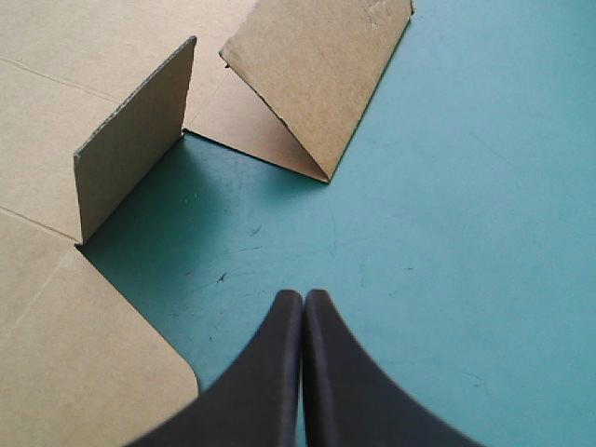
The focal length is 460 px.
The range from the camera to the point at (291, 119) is 262 mm.
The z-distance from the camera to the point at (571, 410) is 218 mm.
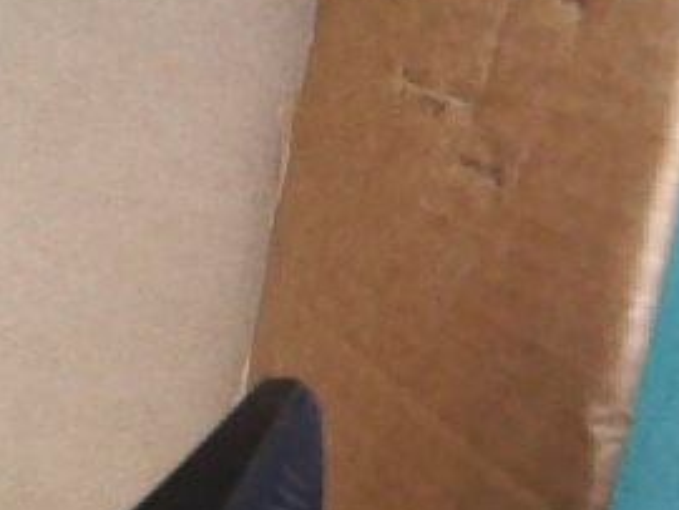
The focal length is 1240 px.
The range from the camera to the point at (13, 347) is 247 mm.
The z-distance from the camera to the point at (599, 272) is 125 mm.
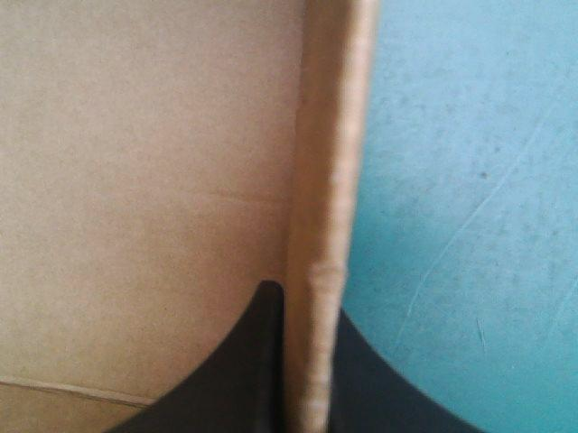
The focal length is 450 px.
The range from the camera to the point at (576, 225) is 144 mm.
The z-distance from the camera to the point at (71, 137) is 147 mm.
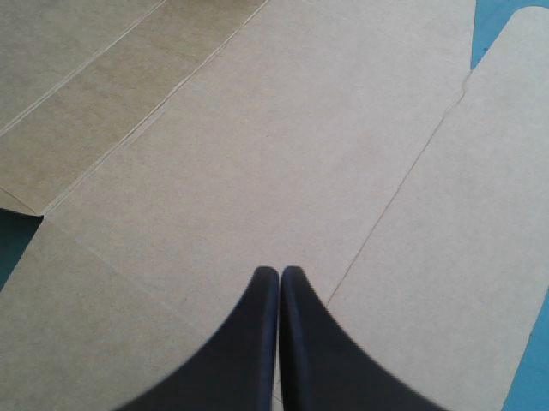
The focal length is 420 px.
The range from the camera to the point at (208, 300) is 254 mm.
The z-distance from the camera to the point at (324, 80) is 341 mm.
